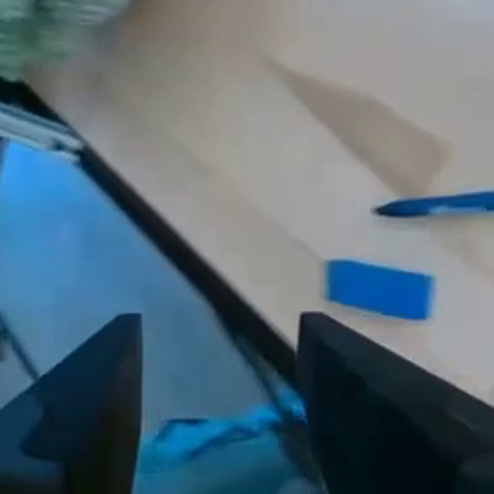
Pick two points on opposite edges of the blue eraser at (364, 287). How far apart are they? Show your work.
True size ≈ 5.1 cm
Opposite edges: (325, 280), (432, 300)
Size in pixels = sqrt((432 - 325)^2 + (300 - 280)^2) = 109 px
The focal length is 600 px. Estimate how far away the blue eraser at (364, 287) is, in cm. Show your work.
Depth = focal length * true size / size in pixels = 600 * 5.1 / 109 = 28.1 cm
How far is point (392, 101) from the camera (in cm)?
27.4
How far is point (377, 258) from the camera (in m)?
0.286
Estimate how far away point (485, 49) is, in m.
0.242
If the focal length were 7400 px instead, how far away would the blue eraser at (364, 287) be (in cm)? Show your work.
Depth = focal length * true size / size in pixels = 7400 * 5.1 / 109 = 346.2 cm
